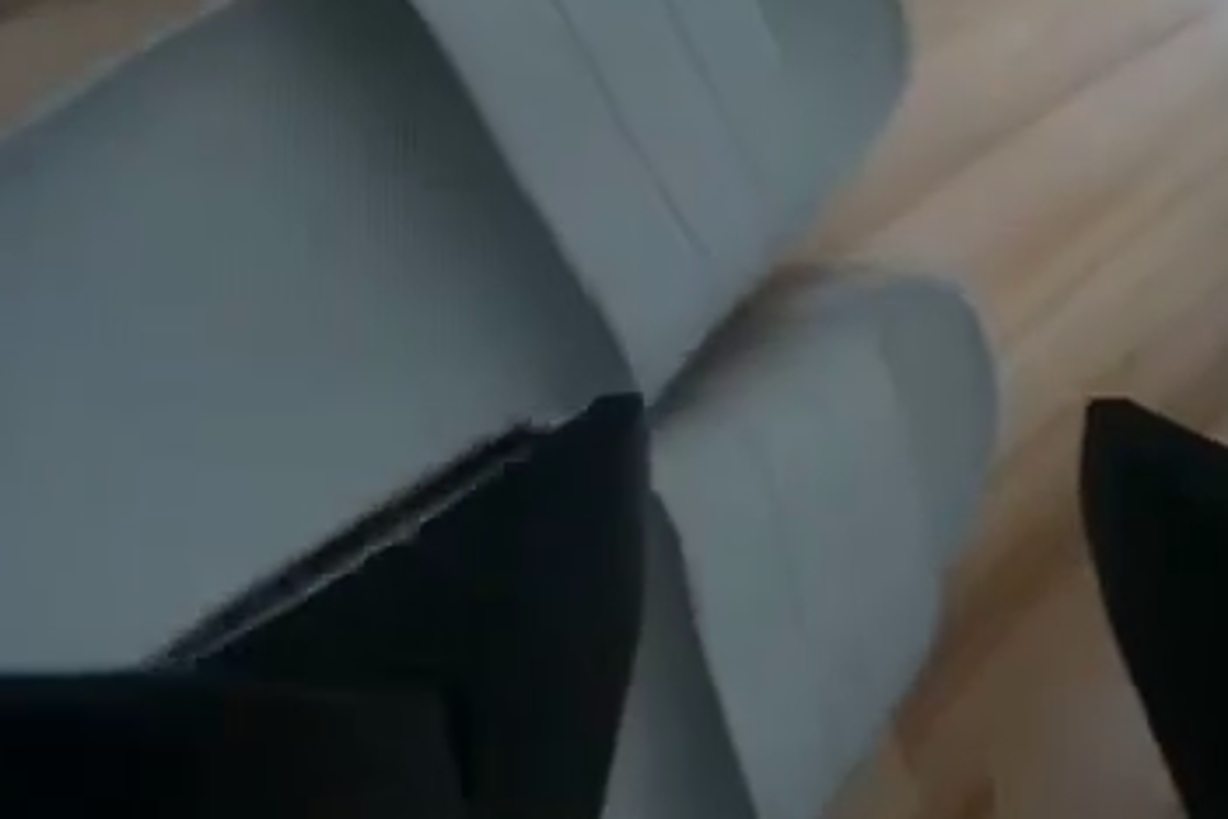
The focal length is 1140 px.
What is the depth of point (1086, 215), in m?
0.375
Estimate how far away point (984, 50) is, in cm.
34.4
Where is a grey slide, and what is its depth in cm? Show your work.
Location: (393, 218)
Edge pixels: (124, 61), (361, 514)
Size in the image = √((361 − 124)² + (514 − 61)²) = 511 px
Physical size ≈ 8.6 cm
Depth = focal length × physical size / size in the image = 1140 × 8.6 / 511 = 19.2 cm
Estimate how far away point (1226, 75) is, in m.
0.426
